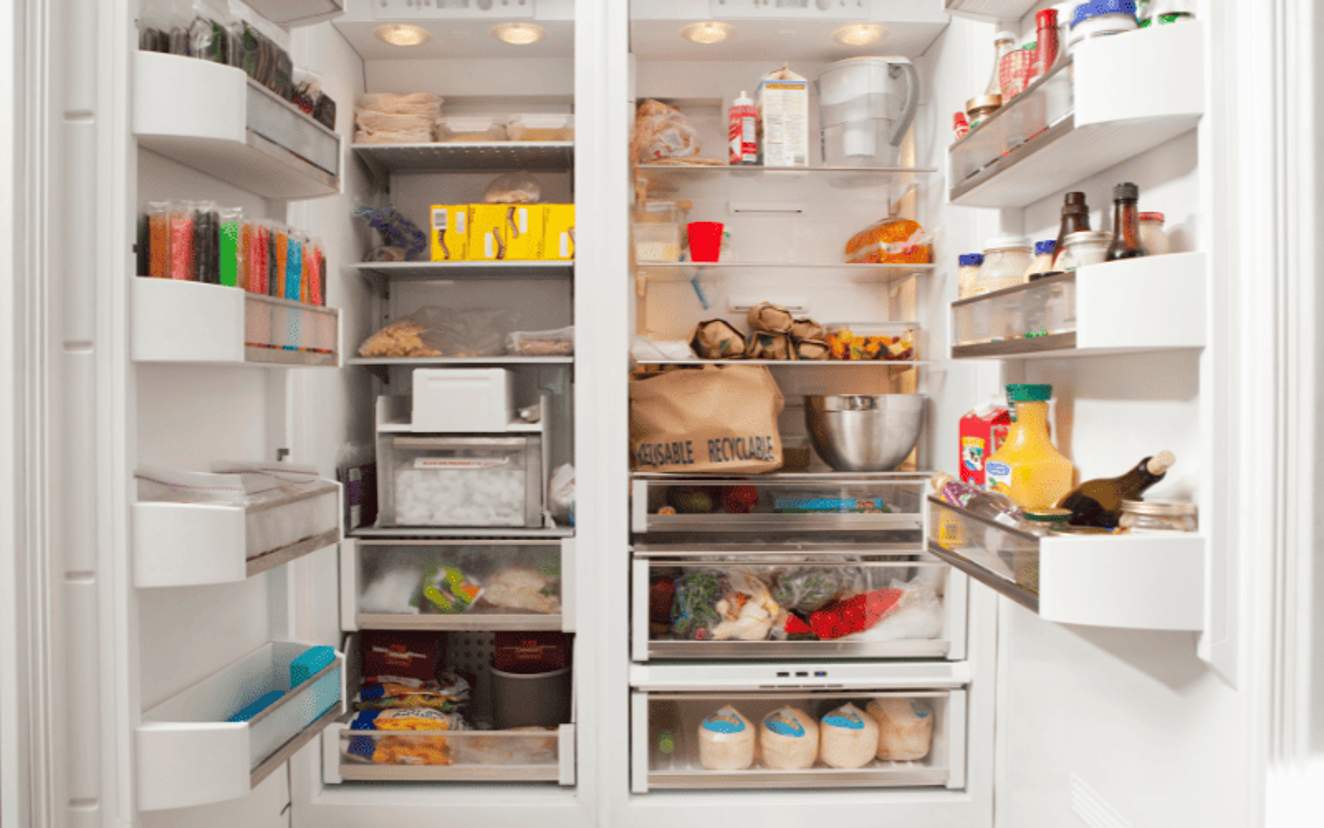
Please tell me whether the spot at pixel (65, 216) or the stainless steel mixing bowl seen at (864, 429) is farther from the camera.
the stainless steel mixing bowl seen at (864, 429)
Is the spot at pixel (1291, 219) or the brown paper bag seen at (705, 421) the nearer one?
the spot at pixel (1291, 219)
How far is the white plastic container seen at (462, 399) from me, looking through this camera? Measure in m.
2.29 meters
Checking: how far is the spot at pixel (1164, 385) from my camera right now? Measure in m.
1.44 meters
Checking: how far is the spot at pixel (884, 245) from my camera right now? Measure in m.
2.36 meters
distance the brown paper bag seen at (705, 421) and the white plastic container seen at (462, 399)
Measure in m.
0.57 meters
